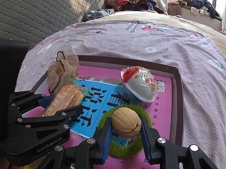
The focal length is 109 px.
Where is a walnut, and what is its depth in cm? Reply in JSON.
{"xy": [126, 122], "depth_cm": 10.5}
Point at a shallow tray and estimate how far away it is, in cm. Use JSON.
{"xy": [178, 108], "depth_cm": 15.7}
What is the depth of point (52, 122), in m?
0.10
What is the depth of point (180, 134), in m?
0.12
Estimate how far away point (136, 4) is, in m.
1.22
